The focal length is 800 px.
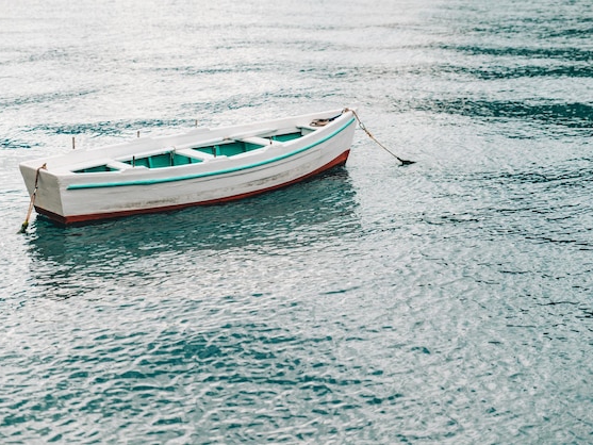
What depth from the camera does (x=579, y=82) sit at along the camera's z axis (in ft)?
127

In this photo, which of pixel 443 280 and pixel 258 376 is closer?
pixel 258 376

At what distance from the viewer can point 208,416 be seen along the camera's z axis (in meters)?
12.8

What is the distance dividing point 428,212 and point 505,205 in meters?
2.21

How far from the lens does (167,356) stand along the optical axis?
14.6 meters

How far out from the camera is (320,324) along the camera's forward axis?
15.8m

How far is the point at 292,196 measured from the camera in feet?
76.6

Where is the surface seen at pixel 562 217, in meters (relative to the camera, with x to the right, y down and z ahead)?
(7.10, -0.13, 21.32)

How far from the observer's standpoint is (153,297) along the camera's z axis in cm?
1689

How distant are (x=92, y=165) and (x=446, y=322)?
34.8 ft

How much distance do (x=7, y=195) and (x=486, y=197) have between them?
13996 mm

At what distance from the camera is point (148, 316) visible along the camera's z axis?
1606 cm

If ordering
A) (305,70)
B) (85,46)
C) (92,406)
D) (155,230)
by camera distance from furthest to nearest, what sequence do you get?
(85,46)
(305,70)
(155,230)
(92,406)

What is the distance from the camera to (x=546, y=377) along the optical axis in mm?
13910

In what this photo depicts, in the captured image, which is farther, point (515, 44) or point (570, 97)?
point (515, 44)

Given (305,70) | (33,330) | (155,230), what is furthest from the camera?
(305,70)

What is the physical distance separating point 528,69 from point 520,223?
24192mm

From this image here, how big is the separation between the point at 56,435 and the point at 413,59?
39.4 m

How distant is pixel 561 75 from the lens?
40.9 metres

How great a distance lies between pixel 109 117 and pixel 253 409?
23184mm

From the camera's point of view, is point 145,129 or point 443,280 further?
point 145,129

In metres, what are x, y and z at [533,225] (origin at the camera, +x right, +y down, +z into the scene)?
(6.19, 0.07, 20.81)

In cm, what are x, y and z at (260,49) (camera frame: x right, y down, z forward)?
(-238, -1137, 5229)
